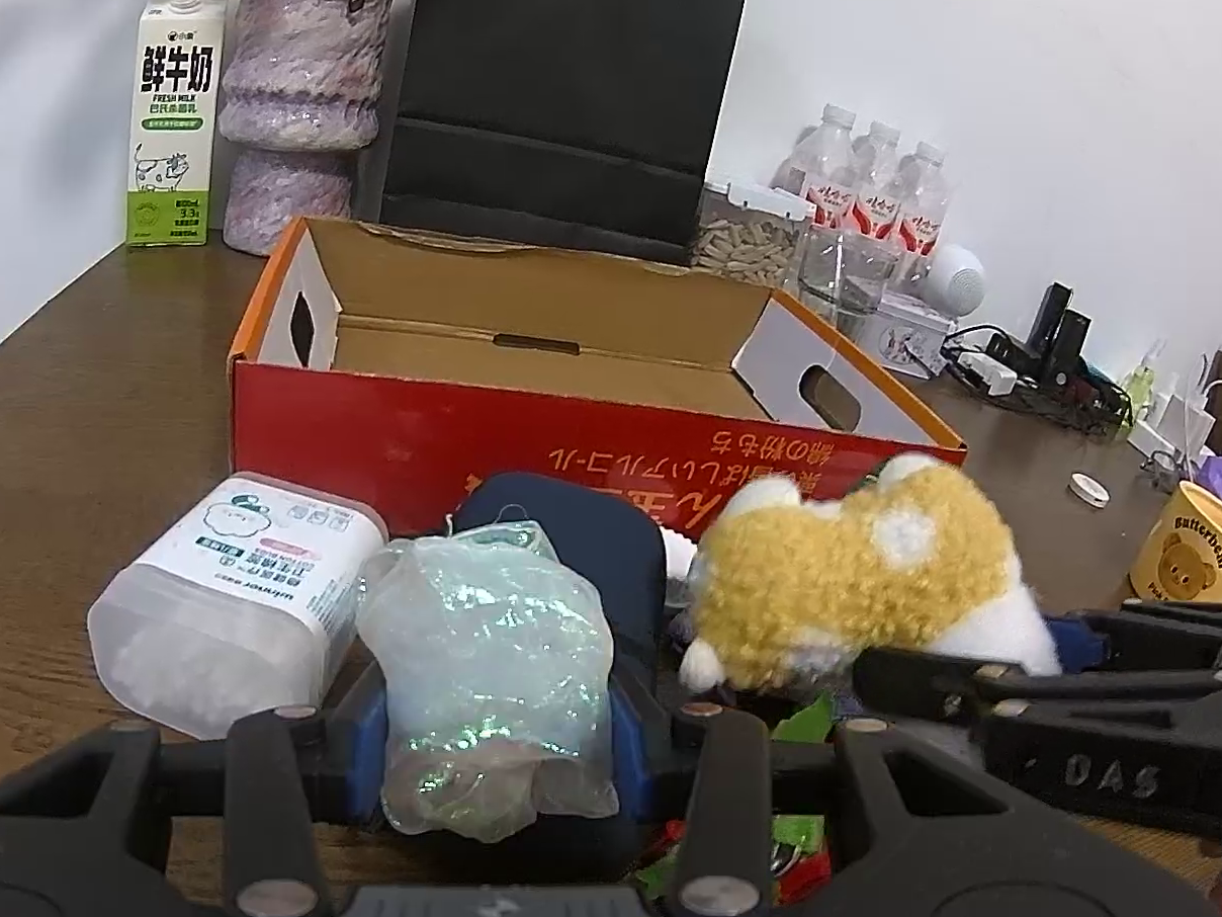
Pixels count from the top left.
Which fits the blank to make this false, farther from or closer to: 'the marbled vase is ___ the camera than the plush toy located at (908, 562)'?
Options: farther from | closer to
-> closer to
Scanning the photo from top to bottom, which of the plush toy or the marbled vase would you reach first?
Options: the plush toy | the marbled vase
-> the marbled vase
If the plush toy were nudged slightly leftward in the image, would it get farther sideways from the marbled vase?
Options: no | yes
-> no
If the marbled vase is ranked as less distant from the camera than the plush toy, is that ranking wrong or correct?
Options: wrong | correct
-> wrong
